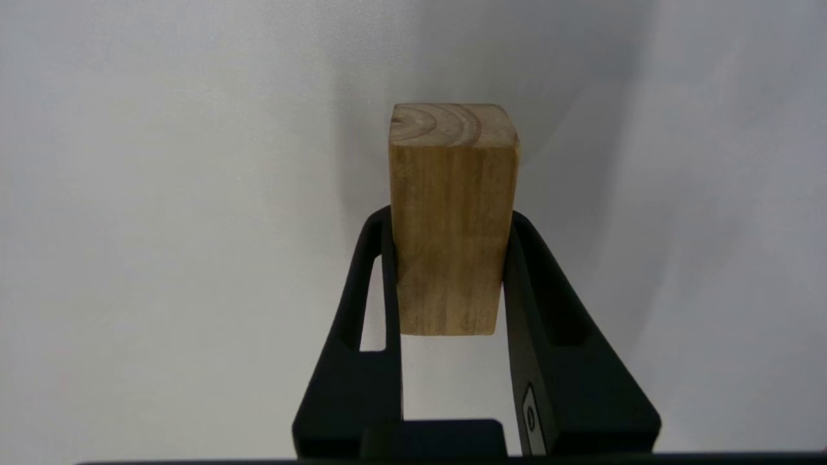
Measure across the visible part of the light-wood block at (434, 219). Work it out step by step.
Actual span: about 2.9 cm
Opposite edges: (391, 219), (511, 219)
Apparent span = 511 - 391 = 120 px
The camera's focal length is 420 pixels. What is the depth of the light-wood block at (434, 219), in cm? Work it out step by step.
Distance from the camera = focal length * actual span / apparent span = 420 * 2.9 / 120 = 10.2 cm
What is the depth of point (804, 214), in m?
0.135
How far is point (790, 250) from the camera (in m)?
0.142
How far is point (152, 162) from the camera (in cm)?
13.9
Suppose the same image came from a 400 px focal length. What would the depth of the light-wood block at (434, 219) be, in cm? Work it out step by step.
Distance from the camera = focal length * actual span / apparent span = 400 * 2.9 / 120 = 9.7 cm
